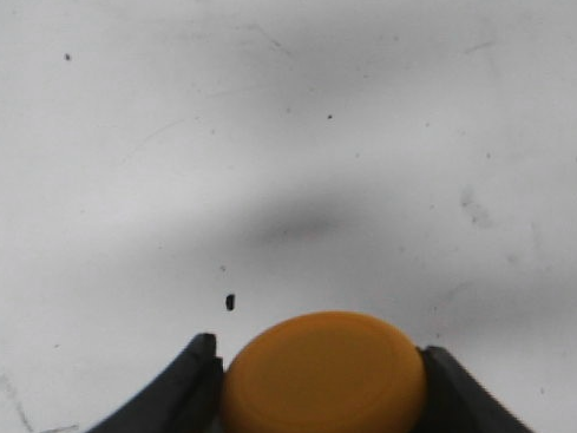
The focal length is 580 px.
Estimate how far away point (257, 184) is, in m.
0.196
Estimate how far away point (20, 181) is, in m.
0.197
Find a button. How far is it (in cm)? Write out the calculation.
Pixel: (323, 391)
Edge pixels: (222, 394), (425, 394)
Size in pixels = 425 - 222 = 203 px
Physical size ≈ 3.7 cm
Depth = focal length · physical size / size in pixels = 580 · 3.7 / 203 = 10.6 cm
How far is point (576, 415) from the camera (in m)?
0.213
